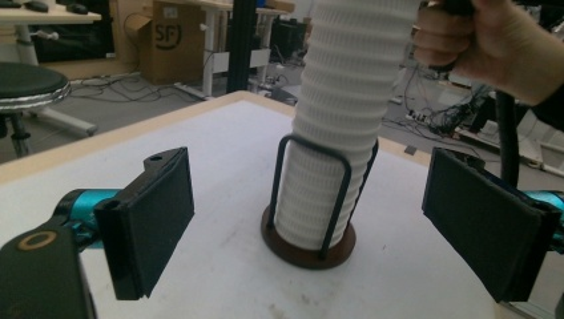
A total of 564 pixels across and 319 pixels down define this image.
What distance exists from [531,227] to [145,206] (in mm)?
84

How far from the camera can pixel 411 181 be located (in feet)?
1.583

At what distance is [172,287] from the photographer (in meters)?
0.249

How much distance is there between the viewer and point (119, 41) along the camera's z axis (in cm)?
244.8

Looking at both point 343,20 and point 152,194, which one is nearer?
point 152,194

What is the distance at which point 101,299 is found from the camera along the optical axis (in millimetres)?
230

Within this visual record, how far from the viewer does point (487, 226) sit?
7.3 cm

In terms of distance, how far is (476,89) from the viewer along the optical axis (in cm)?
267.7

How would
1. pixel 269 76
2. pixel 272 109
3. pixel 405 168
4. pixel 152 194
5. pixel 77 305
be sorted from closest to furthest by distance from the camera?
pixel 77 305, pixel 152 194, pixel 405 168, pixel 272 109, pixel 269 76

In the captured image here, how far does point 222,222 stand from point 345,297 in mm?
150

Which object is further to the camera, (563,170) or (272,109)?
(563,170)

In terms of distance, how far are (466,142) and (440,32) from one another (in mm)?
2731

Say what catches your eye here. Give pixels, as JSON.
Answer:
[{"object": "wire holder", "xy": [309, 200]}]

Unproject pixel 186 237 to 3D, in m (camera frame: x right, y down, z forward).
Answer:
(-0.099, 0.081, 0.299)

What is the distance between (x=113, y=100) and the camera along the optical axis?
6.817 ft

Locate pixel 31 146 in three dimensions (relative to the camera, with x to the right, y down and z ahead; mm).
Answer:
(-1242, -62, 1417)

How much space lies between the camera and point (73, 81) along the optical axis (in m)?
2.260

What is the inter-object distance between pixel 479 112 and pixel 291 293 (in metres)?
2.895
